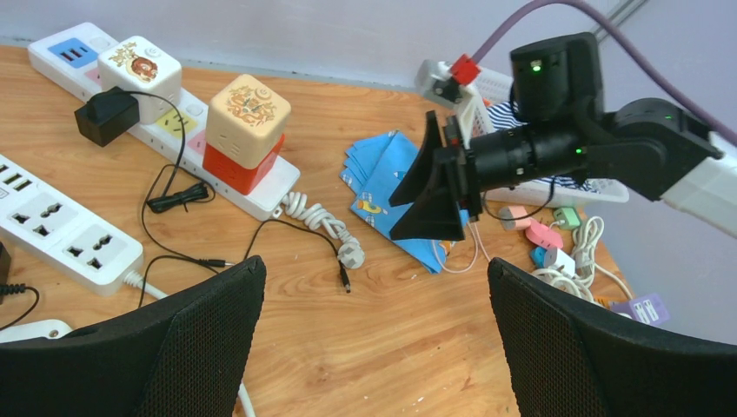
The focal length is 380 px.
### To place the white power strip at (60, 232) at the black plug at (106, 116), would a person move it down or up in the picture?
Up

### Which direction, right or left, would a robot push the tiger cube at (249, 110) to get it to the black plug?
Left

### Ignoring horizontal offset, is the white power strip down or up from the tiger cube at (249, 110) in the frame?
Down

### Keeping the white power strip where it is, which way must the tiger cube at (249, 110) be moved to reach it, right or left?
Left

